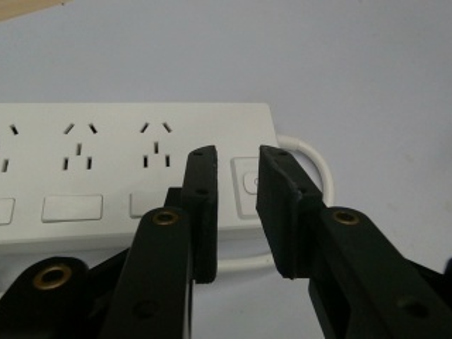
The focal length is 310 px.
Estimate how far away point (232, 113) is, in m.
0.201
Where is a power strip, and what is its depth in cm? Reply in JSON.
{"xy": [47, 174], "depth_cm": 16.7}
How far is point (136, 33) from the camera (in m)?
0.255
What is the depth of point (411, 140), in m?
0.242
